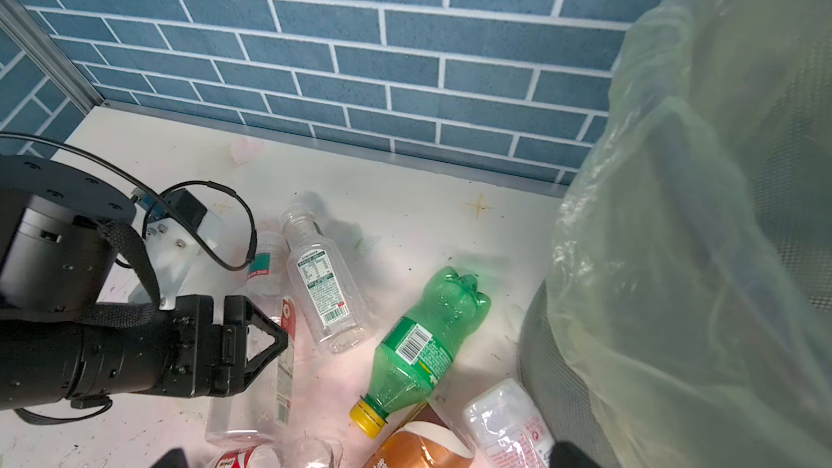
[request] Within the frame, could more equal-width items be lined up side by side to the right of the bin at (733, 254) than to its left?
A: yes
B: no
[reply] B
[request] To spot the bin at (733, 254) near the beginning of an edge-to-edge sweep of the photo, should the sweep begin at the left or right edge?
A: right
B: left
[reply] A
